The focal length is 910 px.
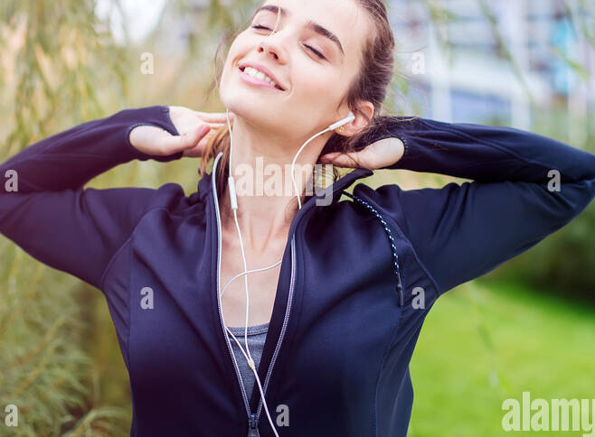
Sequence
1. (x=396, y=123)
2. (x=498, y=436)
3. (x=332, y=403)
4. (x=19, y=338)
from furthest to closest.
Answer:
(x=498, y=436) > (x=19, y=338) > (x=396, y=123) > (x=332, y=403)

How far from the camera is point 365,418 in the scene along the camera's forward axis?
5.14ft

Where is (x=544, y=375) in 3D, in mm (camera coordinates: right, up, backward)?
(1915, -1216, -7069)

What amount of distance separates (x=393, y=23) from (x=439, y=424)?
394 cm

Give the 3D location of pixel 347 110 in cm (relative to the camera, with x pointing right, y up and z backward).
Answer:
(10, 21, -179)

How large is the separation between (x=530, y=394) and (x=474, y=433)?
86cm

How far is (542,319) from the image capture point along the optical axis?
927cm

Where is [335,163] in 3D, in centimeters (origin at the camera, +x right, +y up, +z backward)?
(8, 11, -181)

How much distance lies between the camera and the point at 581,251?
10132 mm

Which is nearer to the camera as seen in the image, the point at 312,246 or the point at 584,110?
the point at 312,246

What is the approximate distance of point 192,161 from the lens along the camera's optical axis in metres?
3.99

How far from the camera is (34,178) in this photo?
1.89 m

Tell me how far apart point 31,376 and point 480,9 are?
1715 millimetres

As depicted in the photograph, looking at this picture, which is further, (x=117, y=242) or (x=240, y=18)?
(x=240, y=18)

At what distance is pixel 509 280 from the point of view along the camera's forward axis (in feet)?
34.6

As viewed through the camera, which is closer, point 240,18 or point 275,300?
point 275,300

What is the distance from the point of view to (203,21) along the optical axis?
337 cm

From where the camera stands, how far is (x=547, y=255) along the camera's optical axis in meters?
10.3

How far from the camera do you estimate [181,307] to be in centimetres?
159

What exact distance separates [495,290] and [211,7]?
7.54 meters

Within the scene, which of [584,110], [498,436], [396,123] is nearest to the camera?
[396,123]

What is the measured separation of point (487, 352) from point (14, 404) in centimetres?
521

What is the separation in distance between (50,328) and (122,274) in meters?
1.20
